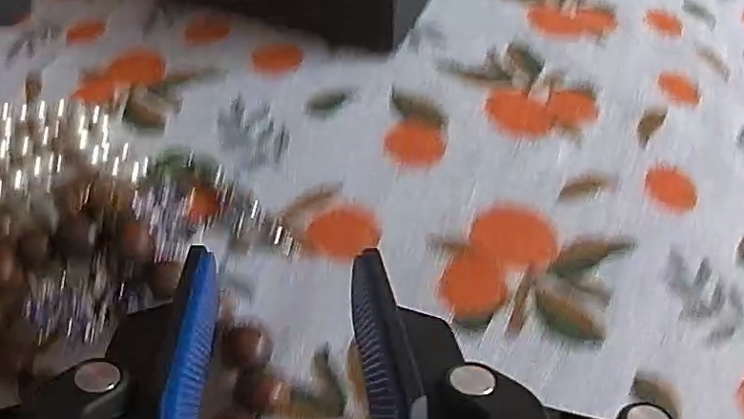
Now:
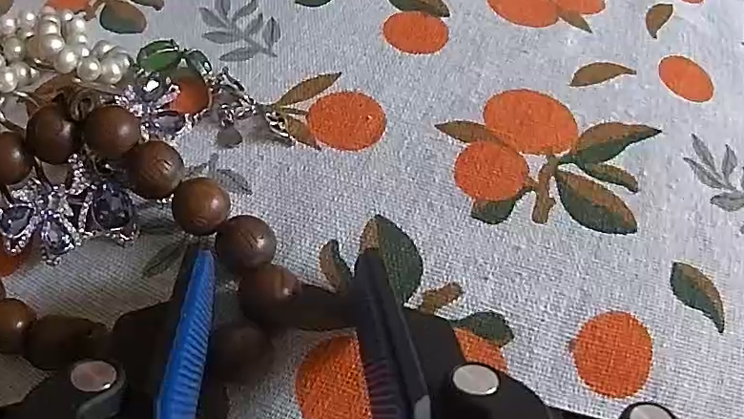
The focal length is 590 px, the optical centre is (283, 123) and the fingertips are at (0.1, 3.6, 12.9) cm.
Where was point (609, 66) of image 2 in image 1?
[597, 179]
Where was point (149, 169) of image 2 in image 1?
[164, 279]
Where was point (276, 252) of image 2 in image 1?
[272, 356]
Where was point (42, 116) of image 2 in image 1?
[70, 223]
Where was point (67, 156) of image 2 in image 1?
[91, 255]
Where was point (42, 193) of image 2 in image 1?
[67, 292]
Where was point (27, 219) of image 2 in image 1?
[52, 313]
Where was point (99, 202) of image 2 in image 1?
[118, 301]
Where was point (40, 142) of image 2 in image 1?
[67, 243]
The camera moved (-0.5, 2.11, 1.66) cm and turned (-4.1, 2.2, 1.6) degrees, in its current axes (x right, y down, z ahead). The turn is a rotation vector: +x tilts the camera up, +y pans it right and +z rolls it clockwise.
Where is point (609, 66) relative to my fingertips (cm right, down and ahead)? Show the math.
Match in image 1: (597, 179)
Lens distortion: too large to triangulate
Depth ≈ 16.7 cm
Right of the camera ≈ 10.4 cm
Down from the camera ≈ -1.8 cm
From the fingertips = (right, down, depth) - fingertips = (10.4, -1.8, 16.7) - (0.1, 3.6, 12.9) = (10.3, -5.4, 3.8) cm
Between the fingers? no
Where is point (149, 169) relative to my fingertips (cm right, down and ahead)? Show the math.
Match in image 1: (164, 279)
Lens distortion: too large to triangulate
Depth ≈ 13.3 cm
Right of the camera = (x - centre x) · depth / focal length = (149 - 283) · 13.3 / 590 = -3.0 cm
Down from the camera = (y - centre y) · depth / focal length = (169 - 123) · 13.3 / 590 = 1.0 cm
From the fingertips = (right, down, depth) - fingertips = (-3.0, 1.0, 13.3) - (0.1, 3.6, 12.9) = (-3.1, -2.6, 0.4) cm
Between the fingers? no
